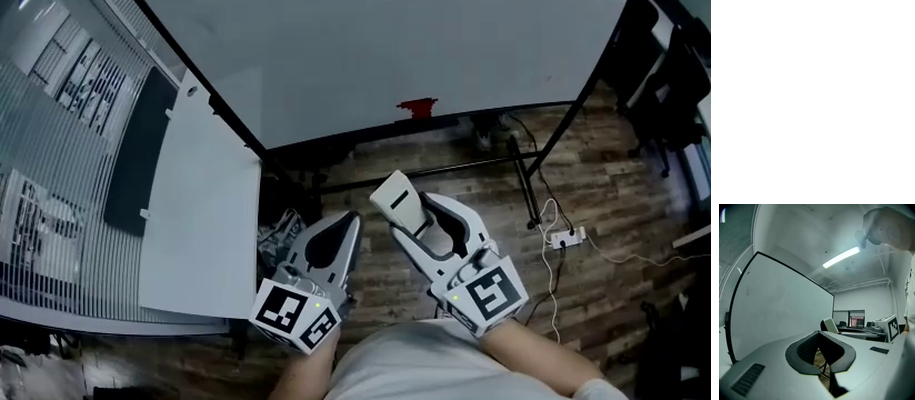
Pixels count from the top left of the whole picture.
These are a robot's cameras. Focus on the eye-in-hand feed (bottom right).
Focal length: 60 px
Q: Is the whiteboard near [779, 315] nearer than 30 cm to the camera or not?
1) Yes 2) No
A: 2
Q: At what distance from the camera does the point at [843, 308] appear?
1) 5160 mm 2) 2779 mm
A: 2
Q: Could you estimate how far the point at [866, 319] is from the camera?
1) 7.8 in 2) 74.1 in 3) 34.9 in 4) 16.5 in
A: 2
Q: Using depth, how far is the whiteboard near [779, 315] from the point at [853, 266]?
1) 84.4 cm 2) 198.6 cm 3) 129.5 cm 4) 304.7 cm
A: 4
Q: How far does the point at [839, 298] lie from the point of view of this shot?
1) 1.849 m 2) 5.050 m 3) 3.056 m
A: 3
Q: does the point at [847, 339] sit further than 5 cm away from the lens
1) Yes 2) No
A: 1
